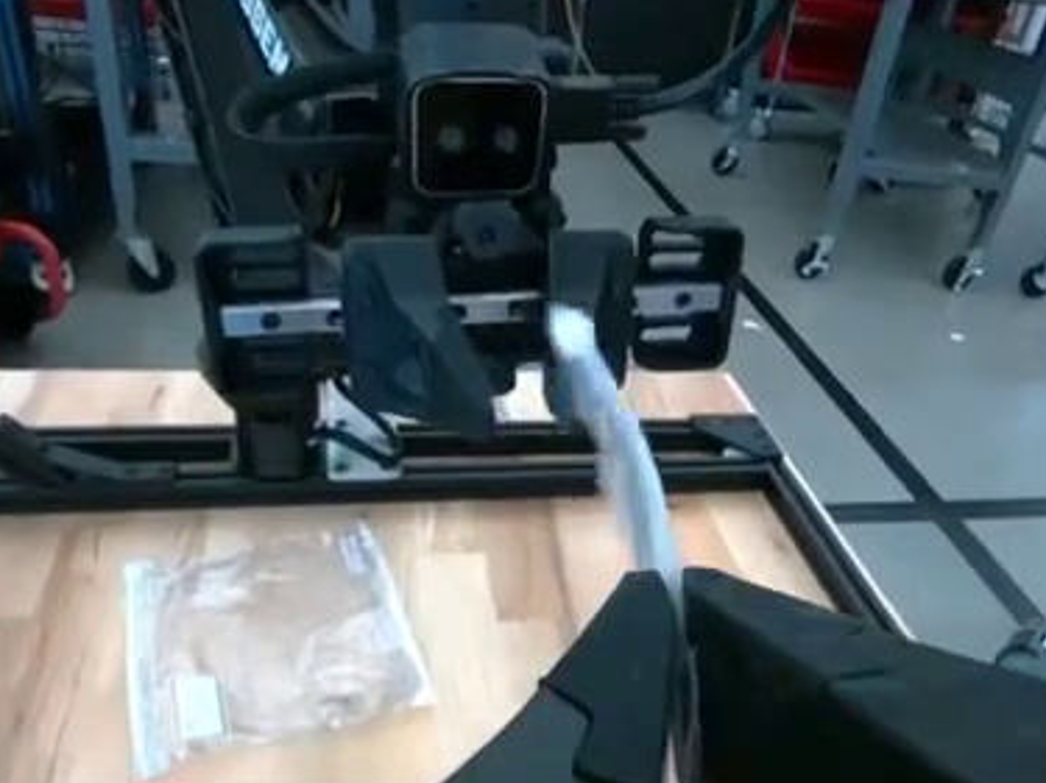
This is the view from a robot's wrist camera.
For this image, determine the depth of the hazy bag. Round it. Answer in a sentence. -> The hazy bag sits about 0.52 m away.
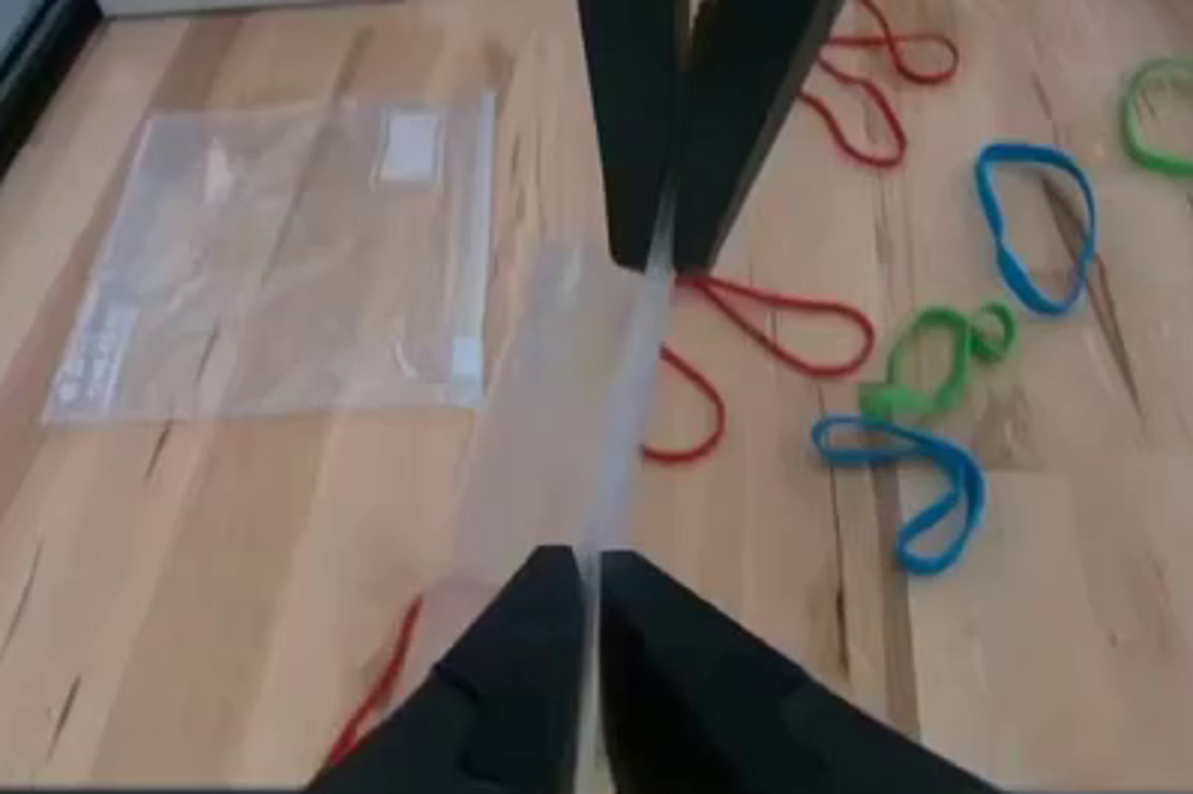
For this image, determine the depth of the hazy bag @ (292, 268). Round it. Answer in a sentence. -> The hazy bag @ (292, 268) sits about 0.37 m away.
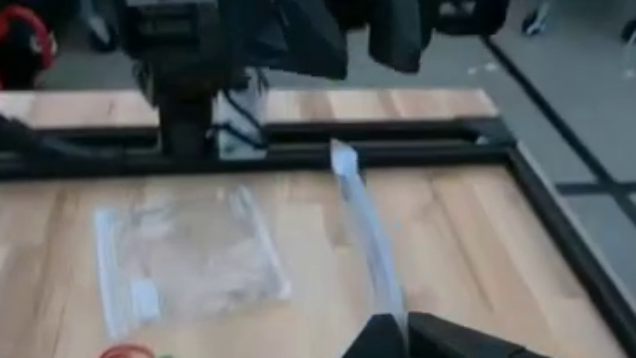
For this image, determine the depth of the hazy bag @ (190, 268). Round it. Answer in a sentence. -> The hazy bag @ (190, 268) sits about 0.51 m away.
